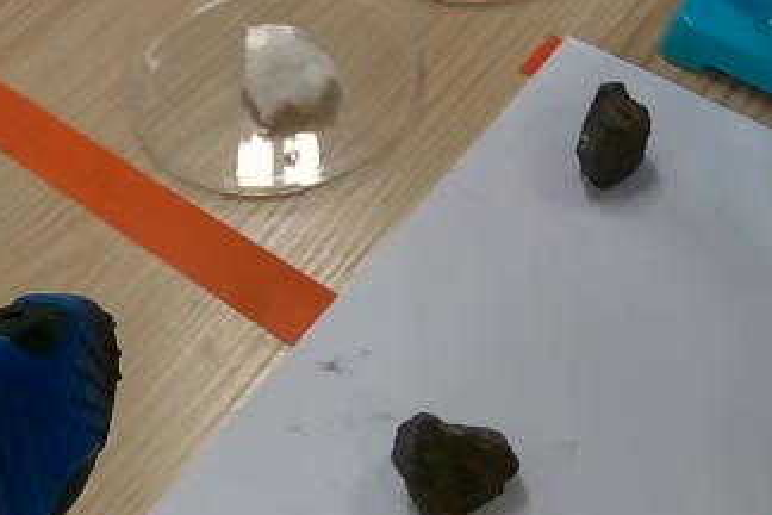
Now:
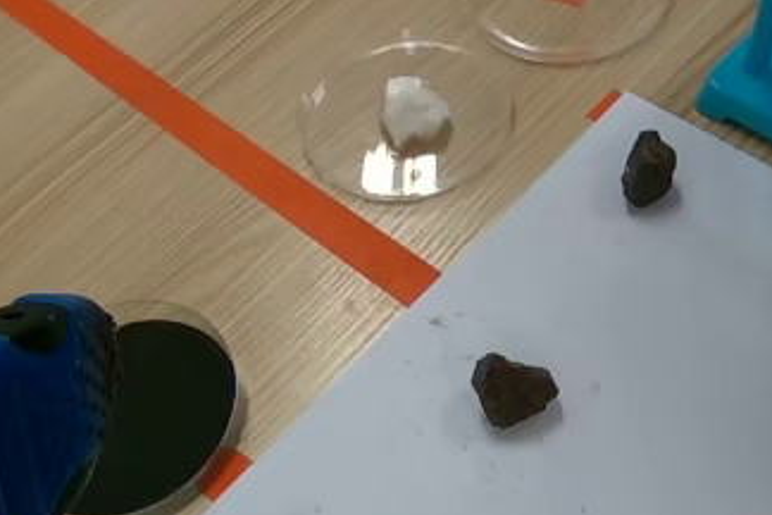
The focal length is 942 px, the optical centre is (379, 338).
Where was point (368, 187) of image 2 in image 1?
[227, 177]
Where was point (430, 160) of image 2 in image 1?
[309, 139]
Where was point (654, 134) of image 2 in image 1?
[619, 88]
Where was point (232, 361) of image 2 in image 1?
hidden
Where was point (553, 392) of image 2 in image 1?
[512, 467]
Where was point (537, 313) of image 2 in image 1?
[476, 346]
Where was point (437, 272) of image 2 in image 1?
[330, 294]
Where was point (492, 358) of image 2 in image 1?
[420, 424]
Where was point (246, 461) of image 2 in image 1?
out of view
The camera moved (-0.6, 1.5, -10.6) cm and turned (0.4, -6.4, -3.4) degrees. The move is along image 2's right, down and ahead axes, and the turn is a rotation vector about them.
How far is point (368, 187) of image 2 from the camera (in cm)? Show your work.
In image 1: (227, 177)
Lens distortion: small
Without the rotation = (227, 177) rotated by (-0.4, 6.4, 3.4) degrees = (343, 180)
Disparity in x = 343 - 368 = -25 px
Pixels from centre = 343 - 379 = -36 px
Depth = (focal length × move right - pixels from centre × move ahead) / disparity = (942 × (-0.6) - (-36) × (-10.6)) / (-25) = (-565.2 - 381.6) / (-25) = -946.8 / (-25) = 37.9 cm
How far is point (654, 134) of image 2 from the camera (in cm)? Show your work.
In image 1: (619, 88)
Lens distortion: small
Without the rotation = (619, 88) rotated by (-0.4, 6.4, 3.4) degrees = (749, 104)
Disparity in x = 749 - 654 = 95 px
Pixels from centre = 749 - 379 = 370 px
Depth = (focal length × move right - pixels from centre × move ahead) / disparity = (942 × (-0.6) - 370 × (-10.6)) / 95 = (-565.2 - (-3922)) / 95 = 3356.8 / 95 = 35.3 cm
